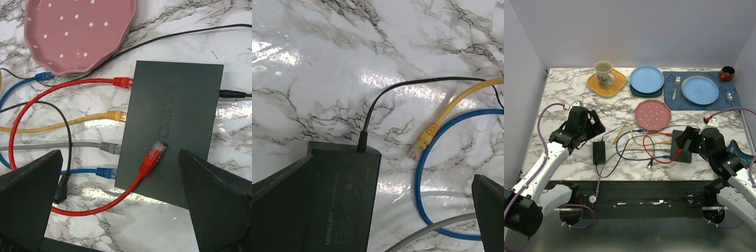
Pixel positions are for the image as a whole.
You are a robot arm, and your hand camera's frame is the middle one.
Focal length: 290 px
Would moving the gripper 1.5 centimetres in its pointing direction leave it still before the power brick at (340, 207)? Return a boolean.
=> true
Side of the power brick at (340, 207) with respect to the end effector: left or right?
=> left
